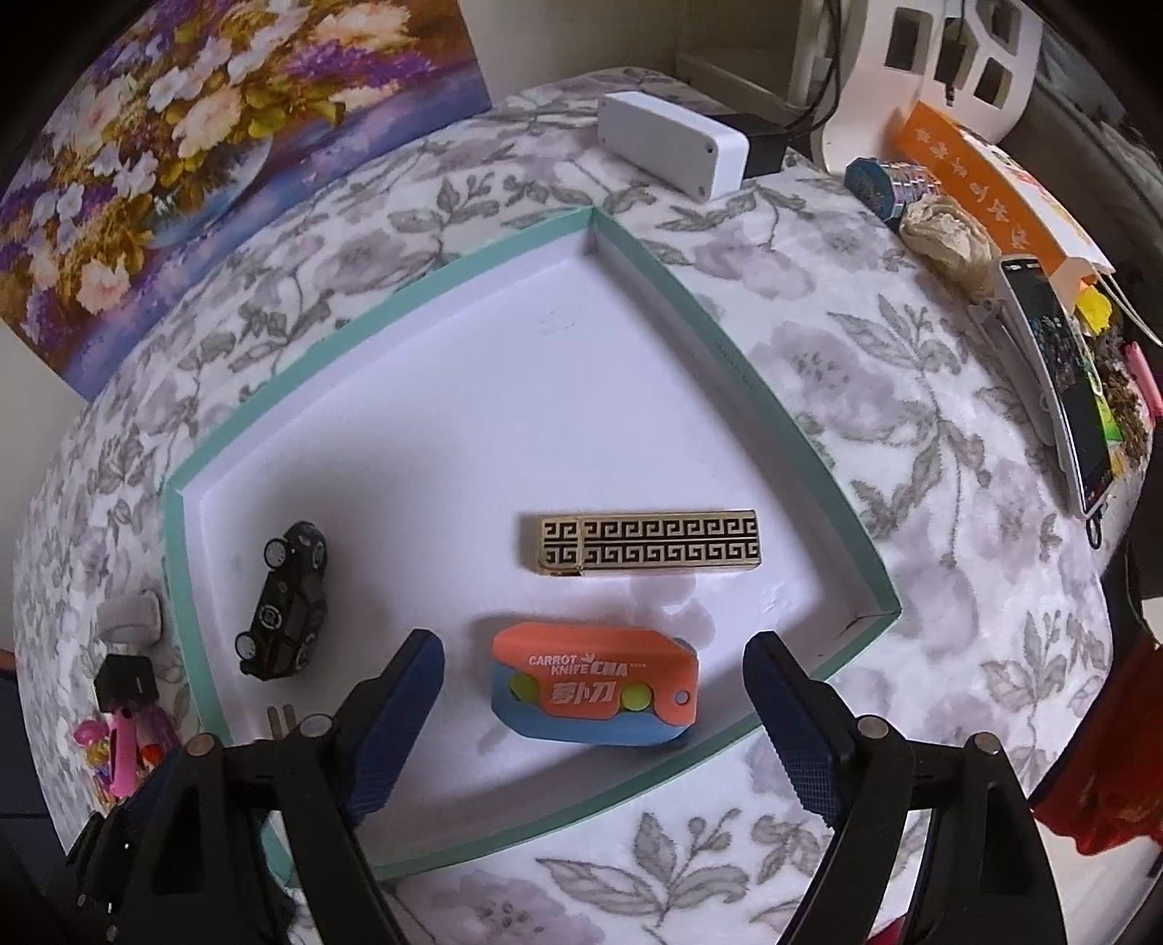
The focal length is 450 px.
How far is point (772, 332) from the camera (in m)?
0.194
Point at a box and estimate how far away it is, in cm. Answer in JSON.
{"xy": [730, 355], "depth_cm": 16.4}
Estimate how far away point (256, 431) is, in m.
0.194
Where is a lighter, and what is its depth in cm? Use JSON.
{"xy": [645, 540], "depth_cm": 15.5}
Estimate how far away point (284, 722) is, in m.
0.162
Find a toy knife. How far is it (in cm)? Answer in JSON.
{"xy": [592, 687], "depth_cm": 13.8}
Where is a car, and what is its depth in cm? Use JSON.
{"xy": [283, 600], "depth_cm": 14.8}
